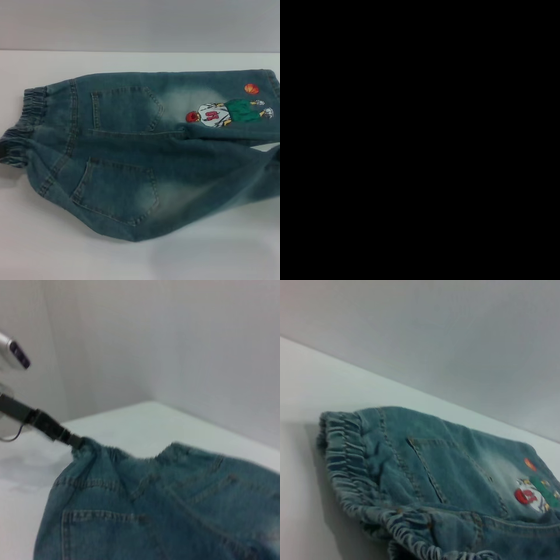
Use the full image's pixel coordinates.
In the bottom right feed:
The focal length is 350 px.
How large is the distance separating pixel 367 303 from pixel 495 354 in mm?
227

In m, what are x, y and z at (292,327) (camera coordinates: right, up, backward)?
(-0.147, 0.106, -0.407)

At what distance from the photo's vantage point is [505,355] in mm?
560

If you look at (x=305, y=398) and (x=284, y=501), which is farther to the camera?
(x=305, y=398)

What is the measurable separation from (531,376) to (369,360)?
0.30m

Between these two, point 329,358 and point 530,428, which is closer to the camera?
point 329,358

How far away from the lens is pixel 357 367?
48.3 cm

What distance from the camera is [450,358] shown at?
52.4 cm

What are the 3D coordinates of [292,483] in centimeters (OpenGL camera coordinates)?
(-10.1, -5.0, -27.8)

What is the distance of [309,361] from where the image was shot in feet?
1.41

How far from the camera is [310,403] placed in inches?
14.62

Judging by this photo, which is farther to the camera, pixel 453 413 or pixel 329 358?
pixel 453 413

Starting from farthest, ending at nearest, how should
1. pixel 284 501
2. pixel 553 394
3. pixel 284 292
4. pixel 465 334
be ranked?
pixel 553 394, pixel 465 334, pixel 284 292, pixel 284 501

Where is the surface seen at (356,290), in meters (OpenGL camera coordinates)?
(-0.071, 0.143, -0.394)

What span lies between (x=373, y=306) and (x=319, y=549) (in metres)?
0.28

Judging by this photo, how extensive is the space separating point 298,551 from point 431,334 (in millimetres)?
326

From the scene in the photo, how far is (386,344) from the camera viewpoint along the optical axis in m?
0.47

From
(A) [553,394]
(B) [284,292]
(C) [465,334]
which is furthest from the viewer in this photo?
(A) [553,394]

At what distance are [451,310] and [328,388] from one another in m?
0.18

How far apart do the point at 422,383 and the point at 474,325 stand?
0.376 feet

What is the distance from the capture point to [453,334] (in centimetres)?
48.9

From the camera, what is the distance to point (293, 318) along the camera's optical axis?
0.40 m

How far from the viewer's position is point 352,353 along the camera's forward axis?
1.510 feet
